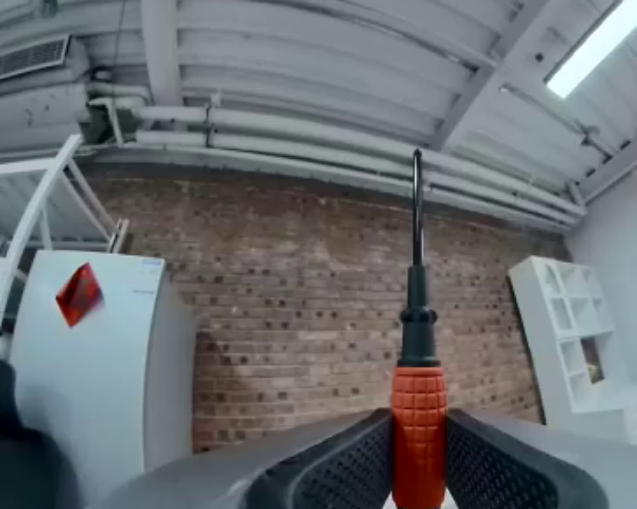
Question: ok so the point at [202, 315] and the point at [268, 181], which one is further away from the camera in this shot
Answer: the point at [268, 181]

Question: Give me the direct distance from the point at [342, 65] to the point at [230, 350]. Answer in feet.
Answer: 5.6 feet

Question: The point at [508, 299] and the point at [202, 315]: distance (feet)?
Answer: 6.6 feet

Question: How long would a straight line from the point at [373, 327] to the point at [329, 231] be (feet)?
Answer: 2.2 feet

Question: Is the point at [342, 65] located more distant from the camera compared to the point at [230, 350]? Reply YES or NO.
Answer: YES

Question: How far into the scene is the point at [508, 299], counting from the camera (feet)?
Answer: 5.3 feet

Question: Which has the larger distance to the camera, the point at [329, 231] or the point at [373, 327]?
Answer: the point at [329, 231]

